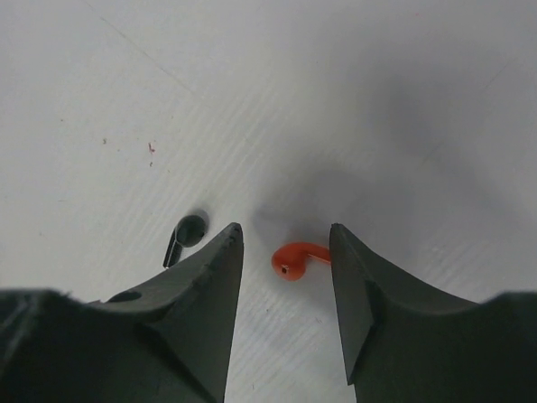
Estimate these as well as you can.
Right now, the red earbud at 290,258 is 0.5 inches from the gripper tips.
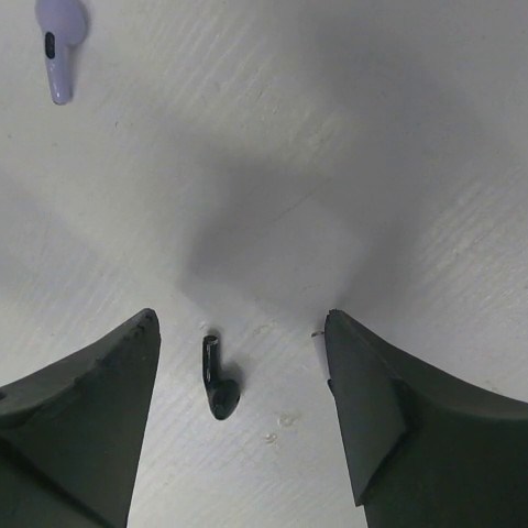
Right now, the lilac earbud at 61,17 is 4.5 inches from the gripper tips.
